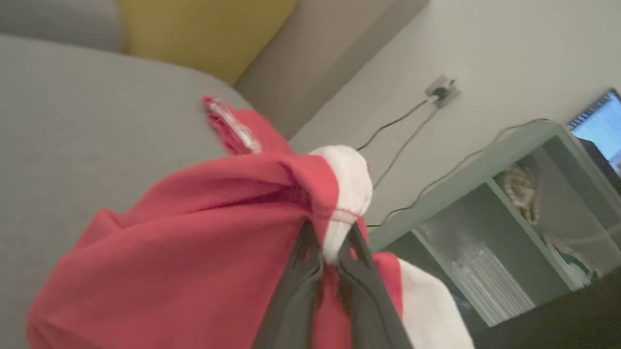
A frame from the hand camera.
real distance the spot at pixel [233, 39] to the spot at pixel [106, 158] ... 54.0 centimeters
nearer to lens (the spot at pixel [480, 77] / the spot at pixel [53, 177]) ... The spot at pixel [53, 177]
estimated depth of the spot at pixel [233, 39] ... 75.5 centimeters
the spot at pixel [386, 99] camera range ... 107.8 centimeters
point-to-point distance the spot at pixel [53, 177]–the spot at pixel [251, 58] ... 69.1 centimeters
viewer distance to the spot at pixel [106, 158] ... 31.6 centimeters
